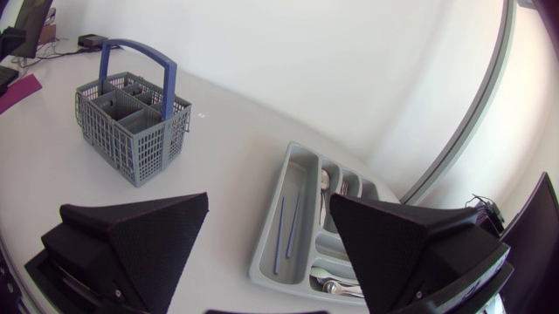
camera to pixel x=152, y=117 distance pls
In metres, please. 0.291 metres.
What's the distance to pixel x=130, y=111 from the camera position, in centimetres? 30.2 centimetres.
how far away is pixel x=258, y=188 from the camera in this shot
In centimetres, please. 41.4 centimetres.
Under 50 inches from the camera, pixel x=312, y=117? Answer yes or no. Yes.
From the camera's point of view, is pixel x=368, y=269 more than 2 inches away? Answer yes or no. Yes.
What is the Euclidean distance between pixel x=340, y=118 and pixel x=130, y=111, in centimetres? 70.7 centimetres.
